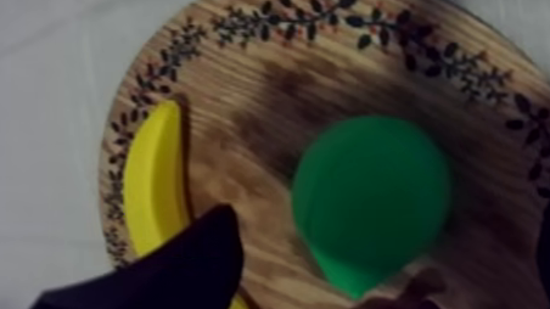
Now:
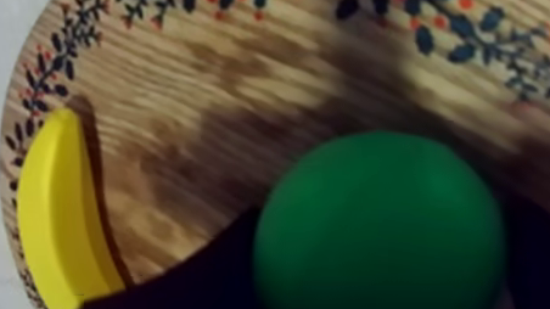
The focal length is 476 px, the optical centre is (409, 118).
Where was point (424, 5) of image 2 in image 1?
[410, 41]
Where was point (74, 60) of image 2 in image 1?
[178, 68]
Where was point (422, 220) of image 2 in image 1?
[395, 159]
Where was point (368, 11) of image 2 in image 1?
[376, 44]
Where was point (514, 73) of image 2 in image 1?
[465, 83]
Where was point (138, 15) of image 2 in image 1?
[228, 40]
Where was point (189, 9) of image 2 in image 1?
[264, 38]
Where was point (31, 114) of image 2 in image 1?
[136, 106]
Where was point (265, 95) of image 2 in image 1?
[311, 96]
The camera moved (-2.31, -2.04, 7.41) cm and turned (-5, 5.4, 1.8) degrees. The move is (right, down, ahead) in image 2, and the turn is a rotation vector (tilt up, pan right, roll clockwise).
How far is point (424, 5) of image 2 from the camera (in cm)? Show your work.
Same point in image 1: (410, 41)
Lens distortion: small
Without the rotation = (410, 41) rotated by (5, -5.4, -1.8) degrees = (361, -2)
Parallax in x = 361 − 424 = -63 px
Pixels from centre = 361 − 409 = -48 px
Depth = (focal length × move right − pixels from centre × move ahead) / parallax = (476 × (-2.31) − (-48) × 7.41) / (-63) = (-1099.56 − (-355.68)) / (-63) = -743.88 / (-63) = 11.8 cm
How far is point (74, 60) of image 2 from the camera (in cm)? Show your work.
Same point in image 1: (178, 68)
Lens distortion: too large to triangulate
Estimated depth ≈ 14.0 cm
